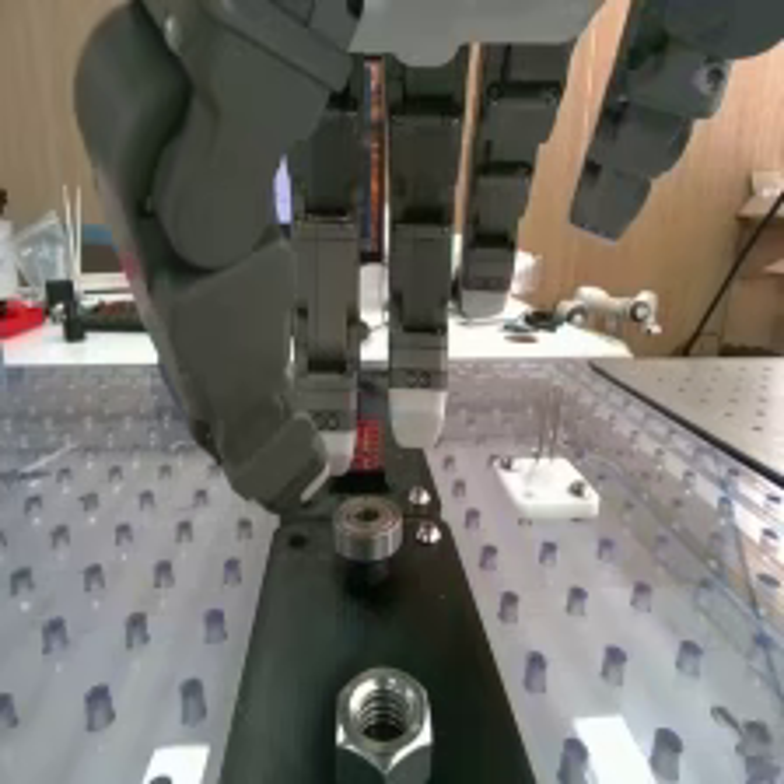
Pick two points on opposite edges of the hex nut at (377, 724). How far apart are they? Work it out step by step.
Real span ≈ 1.8 cm
Edges: (337, 724), (432, 724)
Apparent span = 432 − 337 = 95 px
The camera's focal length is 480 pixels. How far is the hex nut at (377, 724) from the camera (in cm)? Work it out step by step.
Depth = focal length × real span / apparent span = 480 × 1.8 / 95 = 9.1 cm
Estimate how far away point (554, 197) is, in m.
2.549
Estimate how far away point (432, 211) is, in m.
0.140
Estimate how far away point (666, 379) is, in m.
0.398
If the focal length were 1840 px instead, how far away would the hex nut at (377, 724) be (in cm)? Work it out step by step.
Depth = focal length × real span / apparent span = 1840 × 1.8 / 95 = 34.9 cm
